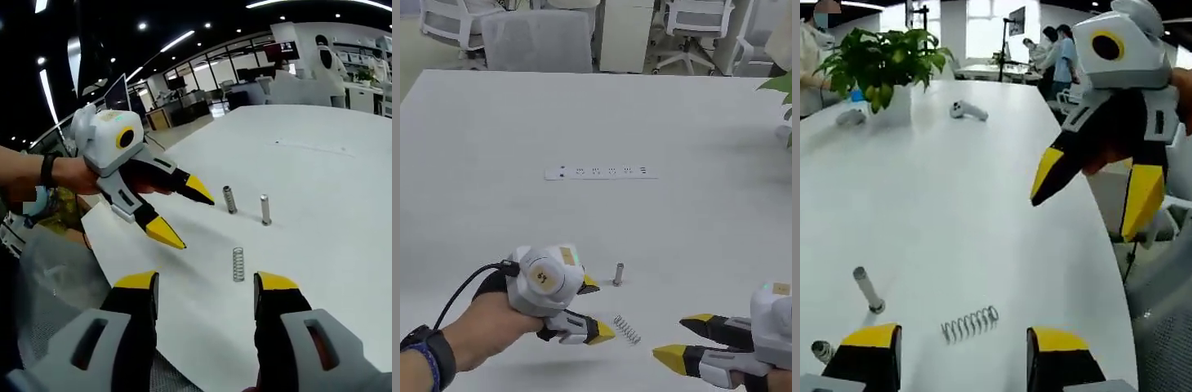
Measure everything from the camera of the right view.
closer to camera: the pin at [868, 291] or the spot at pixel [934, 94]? The pin at [868, 291].
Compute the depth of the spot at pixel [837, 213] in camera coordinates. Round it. 12 inches.
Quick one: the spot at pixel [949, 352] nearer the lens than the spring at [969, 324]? Yes.
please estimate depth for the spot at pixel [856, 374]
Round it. 2 inches.
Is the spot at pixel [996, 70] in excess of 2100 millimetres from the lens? Yes.
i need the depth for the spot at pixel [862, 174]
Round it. 16 inches.
